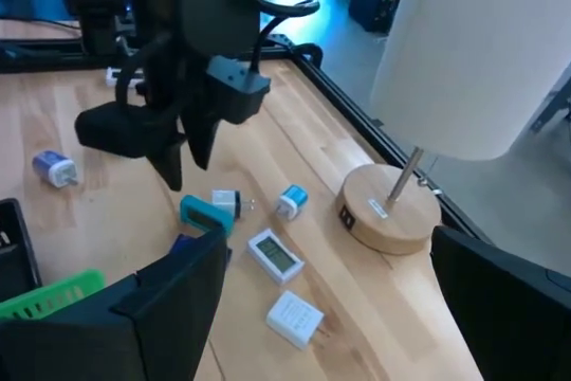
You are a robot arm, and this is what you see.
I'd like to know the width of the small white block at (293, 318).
~4.6 cm
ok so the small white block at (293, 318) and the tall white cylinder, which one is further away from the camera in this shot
The small white block
